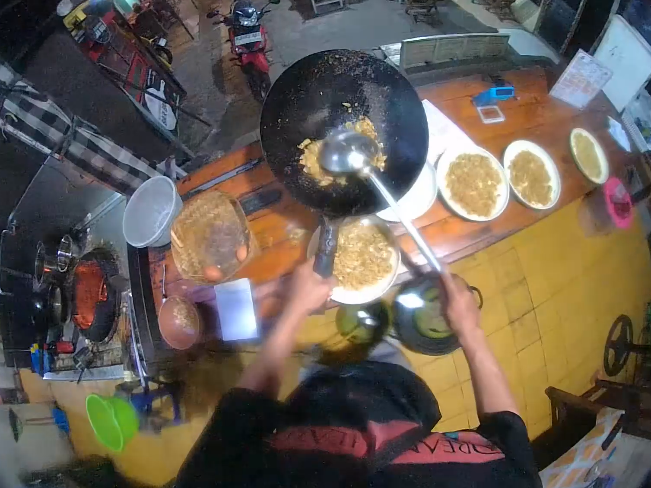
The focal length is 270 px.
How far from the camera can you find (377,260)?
2.038 feet

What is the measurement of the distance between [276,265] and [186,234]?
0.946 ft

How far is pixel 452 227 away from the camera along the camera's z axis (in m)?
0.621

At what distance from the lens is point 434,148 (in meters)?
0.664

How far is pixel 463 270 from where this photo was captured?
1.268 metres

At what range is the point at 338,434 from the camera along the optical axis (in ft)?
0.824

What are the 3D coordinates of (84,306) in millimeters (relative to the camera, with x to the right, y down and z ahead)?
(-1196, 320, 885)

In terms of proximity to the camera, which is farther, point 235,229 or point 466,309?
point 235,229

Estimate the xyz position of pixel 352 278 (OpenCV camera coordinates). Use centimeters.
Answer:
(6.2, 8.1, 61.5)

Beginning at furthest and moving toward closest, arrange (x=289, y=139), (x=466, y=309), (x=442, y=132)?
(x=442, y=132) > (x=289, y=139) > (x=466, y=309)

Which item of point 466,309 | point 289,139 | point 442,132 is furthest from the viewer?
point 442,132

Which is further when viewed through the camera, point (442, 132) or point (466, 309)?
point (442, 132)

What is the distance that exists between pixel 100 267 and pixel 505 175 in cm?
159.7

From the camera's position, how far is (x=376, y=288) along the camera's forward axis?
620mm

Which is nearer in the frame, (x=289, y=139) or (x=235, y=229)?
(x=289, y=139)

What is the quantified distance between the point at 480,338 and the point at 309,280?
35.1 cm

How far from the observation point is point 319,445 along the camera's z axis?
22.5 cm

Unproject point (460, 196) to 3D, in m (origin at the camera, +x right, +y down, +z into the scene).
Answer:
(0.349, -0.122, 0.616)

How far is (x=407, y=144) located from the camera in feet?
1.813

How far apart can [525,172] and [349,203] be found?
550 mm

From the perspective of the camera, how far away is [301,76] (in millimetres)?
469

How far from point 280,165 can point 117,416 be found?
4.414 feet

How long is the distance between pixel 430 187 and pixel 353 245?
0.248 m
